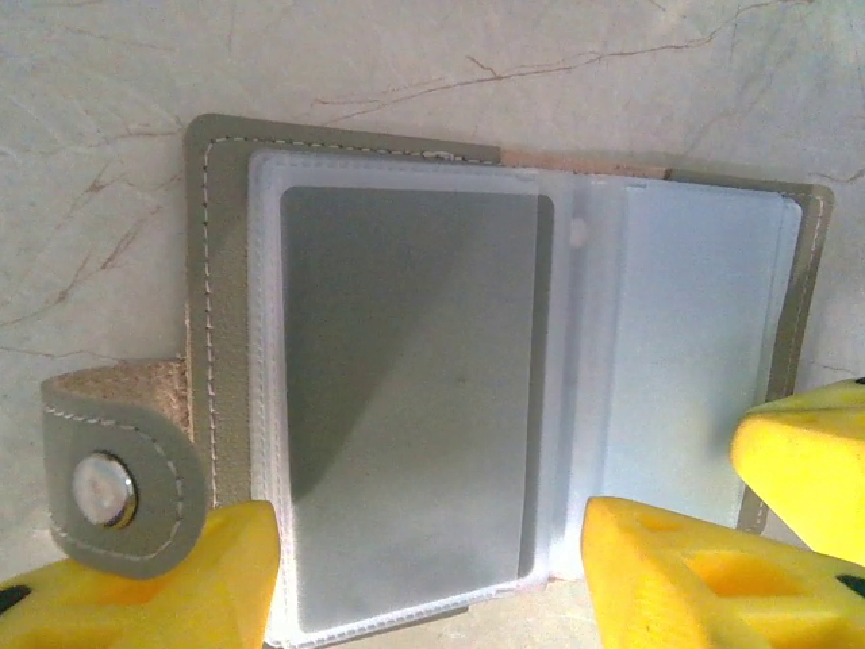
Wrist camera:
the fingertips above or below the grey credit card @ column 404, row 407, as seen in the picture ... below
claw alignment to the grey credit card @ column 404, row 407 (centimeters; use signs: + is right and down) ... [-0.5, -1.4]
